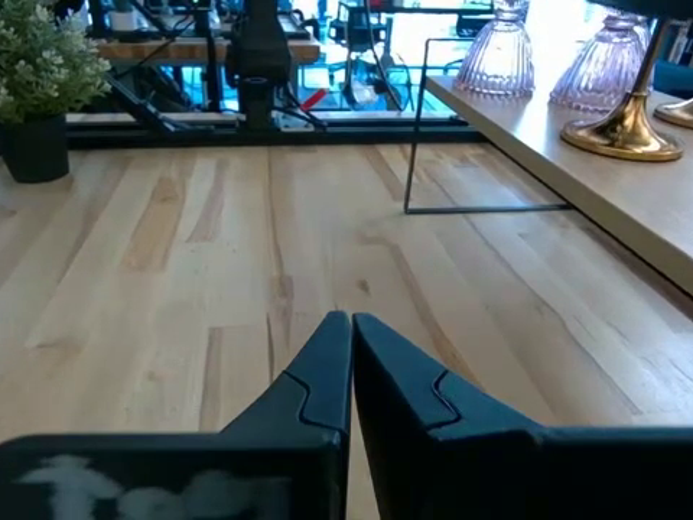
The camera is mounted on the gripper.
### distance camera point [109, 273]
0.399 metres.

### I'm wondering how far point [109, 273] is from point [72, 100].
0.236 metres.

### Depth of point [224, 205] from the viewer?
0.525 metres.

